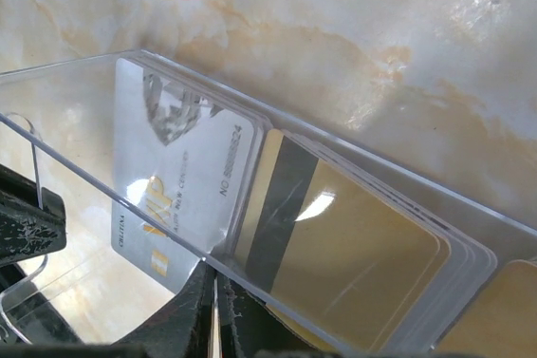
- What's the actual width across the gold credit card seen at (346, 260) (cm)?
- Looks like 5.5 cm.
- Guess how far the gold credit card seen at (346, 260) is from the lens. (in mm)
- Approximately 118 mm.
